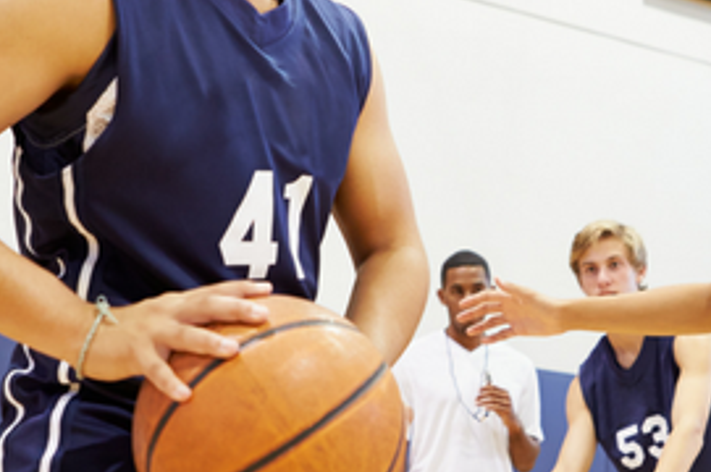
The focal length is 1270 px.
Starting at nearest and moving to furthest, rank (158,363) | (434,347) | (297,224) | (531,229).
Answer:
(158,363) → (297,224) → (434,347) → (531,229)

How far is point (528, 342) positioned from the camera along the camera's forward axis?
783 centimetres

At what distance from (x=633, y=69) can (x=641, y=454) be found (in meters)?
4.01

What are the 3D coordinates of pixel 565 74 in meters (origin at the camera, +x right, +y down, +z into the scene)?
(1.33, -1.02, 8.12)

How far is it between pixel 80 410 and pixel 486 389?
4838 mm

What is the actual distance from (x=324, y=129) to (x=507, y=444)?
492 centimetres

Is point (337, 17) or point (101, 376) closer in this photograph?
point (101, 376)

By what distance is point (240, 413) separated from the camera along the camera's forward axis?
1393mm

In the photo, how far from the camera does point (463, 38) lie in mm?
7705

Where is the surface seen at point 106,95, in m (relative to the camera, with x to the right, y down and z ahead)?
(-0.30, -0.17, 1.50)

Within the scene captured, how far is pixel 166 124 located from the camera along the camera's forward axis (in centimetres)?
153

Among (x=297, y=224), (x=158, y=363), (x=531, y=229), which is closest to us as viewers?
(x=158, y=363)

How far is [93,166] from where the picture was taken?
1.51m

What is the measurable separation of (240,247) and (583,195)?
672 centimetres

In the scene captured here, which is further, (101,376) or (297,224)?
(297,224)

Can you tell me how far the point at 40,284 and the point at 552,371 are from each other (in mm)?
6429

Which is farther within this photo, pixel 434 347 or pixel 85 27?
pixel 434 347

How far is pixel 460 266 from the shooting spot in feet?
21.5

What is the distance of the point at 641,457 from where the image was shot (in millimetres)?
4965

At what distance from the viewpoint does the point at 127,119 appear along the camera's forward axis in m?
1.51

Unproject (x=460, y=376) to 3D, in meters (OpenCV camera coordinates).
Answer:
(0.52, 0.70, 6.49)

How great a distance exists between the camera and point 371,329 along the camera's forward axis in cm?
178

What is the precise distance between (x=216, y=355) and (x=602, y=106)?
7.17 meters
